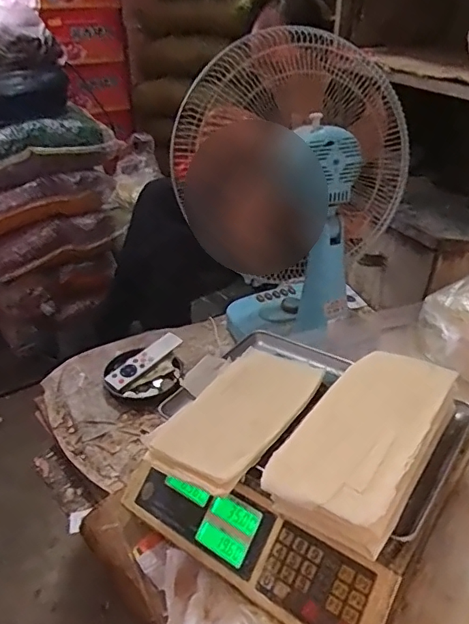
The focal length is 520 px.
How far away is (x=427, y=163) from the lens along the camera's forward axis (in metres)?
1.459

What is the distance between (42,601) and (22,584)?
0.219ft

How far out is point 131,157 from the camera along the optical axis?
2.073m

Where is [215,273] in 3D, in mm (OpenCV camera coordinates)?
(-62, -122, 1655)

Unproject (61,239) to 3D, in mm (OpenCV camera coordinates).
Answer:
(-535, -224, 1602)

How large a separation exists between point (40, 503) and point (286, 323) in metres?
0.764

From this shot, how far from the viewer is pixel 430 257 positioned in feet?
3.030

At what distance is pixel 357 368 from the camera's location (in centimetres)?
64.3

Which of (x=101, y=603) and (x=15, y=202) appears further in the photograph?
(x=15, y=202)

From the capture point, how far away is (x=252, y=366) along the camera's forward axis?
0.739 meters

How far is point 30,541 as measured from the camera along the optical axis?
116.1 cm

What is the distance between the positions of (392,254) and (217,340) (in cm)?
39.2

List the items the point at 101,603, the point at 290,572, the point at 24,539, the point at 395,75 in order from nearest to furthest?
1. the point at 290,572
2. the point at 101,603
3. the point at 24,539
4. the point at 395,75

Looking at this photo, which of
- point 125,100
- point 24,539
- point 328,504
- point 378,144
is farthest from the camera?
point 125,100

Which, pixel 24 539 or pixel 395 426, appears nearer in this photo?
pixel 395 426

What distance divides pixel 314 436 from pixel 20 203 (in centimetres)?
130.9

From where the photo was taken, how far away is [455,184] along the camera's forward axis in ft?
4.787

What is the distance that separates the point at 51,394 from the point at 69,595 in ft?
1.508

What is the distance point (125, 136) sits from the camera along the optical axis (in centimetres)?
223.4

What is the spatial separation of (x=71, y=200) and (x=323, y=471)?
52.05 inches

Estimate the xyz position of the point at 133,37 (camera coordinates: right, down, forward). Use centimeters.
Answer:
(-39.8, -107.9, 203.9)

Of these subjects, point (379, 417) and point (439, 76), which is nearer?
point (379, 417)

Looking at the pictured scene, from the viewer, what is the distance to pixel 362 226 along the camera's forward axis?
96.7 cm
